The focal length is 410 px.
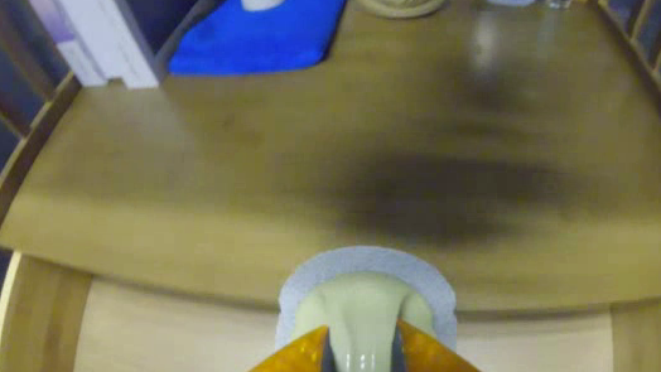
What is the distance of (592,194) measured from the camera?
21.7cm

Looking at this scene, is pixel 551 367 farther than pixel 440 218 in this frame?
Yes

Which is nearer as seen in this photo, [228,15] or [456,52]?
[456,52]

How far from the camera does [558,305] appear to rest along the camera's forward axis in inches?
7.24

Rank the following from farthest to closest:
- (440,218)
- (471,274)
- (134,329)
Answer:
(134,329) > (440,218) > (471,274)

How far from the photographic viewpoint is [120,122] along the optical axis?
313 mm

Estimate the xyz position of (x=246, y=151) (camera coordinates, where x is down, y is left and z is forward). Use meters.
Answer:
(-0.026, 0.058, 0.274)

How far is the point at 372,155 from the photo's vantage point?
0.258 m

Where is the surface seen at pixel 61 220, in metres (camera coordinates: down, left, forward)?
(0.032, 0.208, 0.261)

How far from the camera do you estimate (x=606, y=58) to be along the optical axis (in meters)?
0.288

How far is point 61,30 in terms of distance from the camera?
0.916ft

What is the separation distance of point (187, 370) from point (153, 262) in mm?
151

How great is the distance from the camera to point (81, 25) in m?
0.272

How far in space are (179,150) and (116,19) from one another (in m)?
0.136

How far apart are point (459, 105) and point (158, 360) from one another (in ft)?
1.166

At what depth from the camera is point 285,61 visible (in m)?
0.311

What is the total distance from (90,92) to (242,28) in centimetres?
17.4
